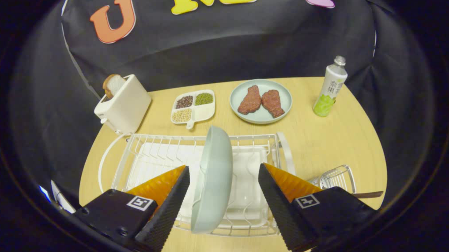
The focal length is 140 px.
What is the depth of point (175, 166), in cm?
32.4
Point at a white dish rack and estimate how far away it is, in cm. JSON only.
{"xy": [156, 153], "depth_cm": 36.2}
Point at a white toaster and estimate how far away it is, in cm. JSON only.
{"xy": [120, 111], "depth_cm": 36.7}
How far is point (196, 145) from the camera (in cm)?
36.8
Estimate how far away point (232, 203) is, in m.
0.239
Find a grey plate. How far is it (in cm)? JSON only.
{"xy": [260, 117], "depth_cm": 42.5}
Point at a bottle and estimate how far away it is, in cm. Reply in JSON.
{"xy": [336, 74], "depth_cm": 25.5}
